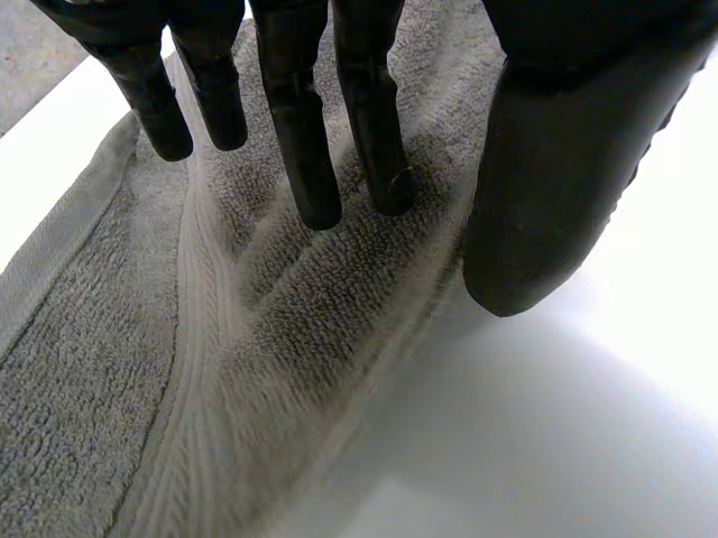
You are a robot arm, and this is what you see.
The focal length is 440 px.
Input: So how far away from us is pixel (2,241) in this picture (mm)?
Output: 364 mm
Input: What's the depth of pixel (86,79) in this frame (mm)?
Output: 512 mm
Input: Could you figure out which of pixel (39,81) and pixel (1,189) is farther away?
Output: Pixel (39,81)
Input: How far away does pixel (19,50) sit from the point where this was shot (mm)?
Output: 518 mm
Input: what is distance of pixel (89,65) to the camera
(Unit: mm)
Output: 537 mm
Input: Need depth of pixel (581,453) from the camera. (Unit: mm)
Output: 151 mm
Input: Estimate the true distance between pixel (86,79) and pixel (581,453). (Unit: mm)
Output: 610 mm
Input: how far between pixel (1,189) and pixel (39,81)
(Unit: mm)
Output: 195 mm
